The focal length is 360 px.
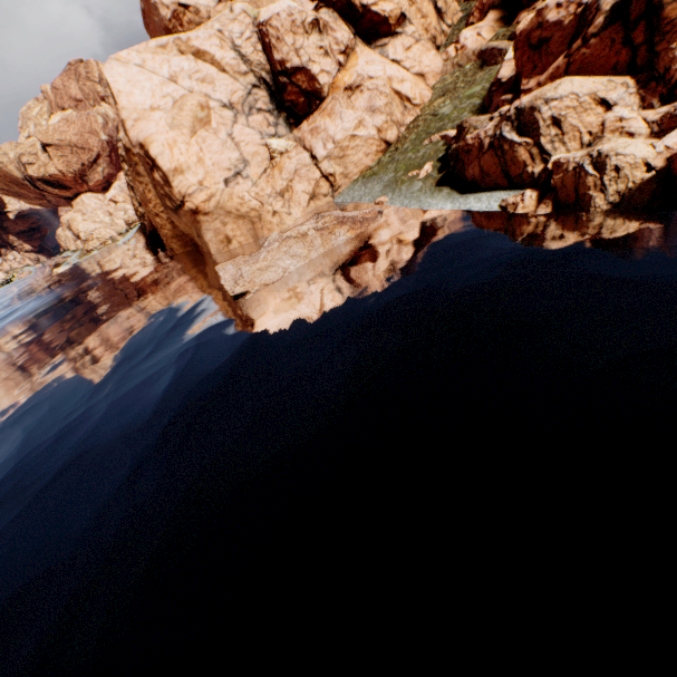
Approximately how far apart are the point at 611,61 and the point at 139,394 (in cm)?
2946

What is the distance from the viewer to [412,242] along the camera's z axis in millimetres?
21197

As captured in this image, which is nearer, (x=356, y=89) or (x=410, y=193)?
(x=410, y=193)

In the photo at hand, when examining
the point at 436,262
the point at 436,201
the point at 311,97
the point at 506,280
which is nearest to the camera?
the point at 506,280

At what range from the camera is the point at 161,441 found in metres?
14.7

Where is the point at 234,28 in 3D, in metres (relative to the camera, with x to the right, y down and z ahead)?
(-11.85, -35.53, 40.83)

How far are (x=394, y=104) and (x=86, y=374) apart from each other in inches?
1474

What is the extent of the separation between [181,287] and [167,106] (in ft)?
68.8

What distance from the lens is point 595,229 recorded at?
601 inches

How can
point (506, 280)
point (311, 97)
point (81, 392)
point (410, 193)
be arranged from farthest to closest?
point (311, 97) > point (410, 193) > point (81, 392) > point (506, 280)

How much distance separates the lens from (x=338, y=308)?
59.2ft

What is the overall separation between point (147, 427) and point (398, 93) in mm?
39936

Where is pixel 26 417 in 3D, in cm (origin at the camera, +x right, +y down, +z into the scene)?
(-1889, 478, 2166)

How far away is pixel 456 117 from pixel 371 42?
20167 millimetres

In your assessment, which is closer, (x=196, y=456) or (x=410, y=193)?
(x=196, y=456)

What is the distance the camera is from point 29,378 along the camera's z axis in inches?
1074

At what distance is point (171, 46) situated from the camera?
3876cm

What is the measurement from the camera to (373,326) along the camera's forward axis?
15.6m

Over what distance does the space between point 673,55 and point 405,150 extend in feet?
64.8

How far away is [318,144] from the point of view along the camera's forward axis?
122ft

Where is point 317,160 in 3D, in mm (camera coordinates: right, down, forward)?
(-2162, -18455, 36842)

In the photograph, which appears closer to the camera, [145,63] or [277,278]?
[277,278]

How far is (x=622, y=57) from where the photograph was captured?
17564 millimetres
